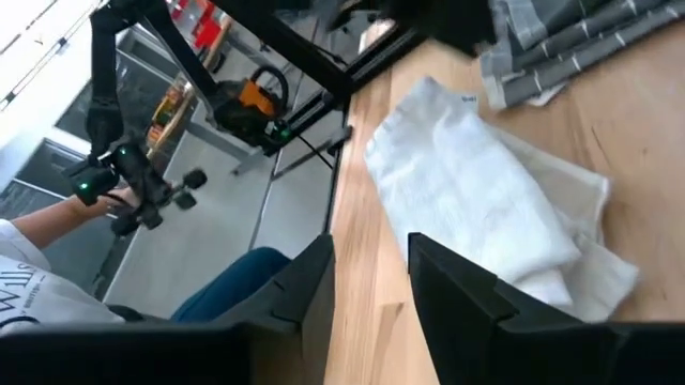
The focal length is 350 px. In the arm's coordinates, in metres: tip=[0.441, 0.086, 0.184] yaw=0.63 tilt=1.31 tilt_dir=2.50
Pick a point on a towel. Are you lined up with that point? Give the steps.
Towel: at (472, 191)
Spot straight below the gripper: below the image
Offset right in the image ~ -0.009 m
Offset up in the image ~ 0.132 m
Image right, in the arm's axes = (cos(yaw), sin(yaw)) = (cos(0.63), sin(0.63)) = (0.808, 0.589)
Image up, in the arm's axes = (-sin(yaw), cos(yaw)) = (-0.589, 0.808)
Move = offset right * image right + offset up * image up = -0.009 * (0.808, 0.589) + 0.132 * (-0.589, 0.808) = (-0.085, 0.101) m
Target = tip + move = (0.441, 0.086) + (-0.085, 0.101) = (0.356, 0.187) m
Length of the move = sqrt((-0.085)**2 + 0.101**2) = 0.132 m
Lined up (within 0.02 m)? 0.132 >= 0.02, so no
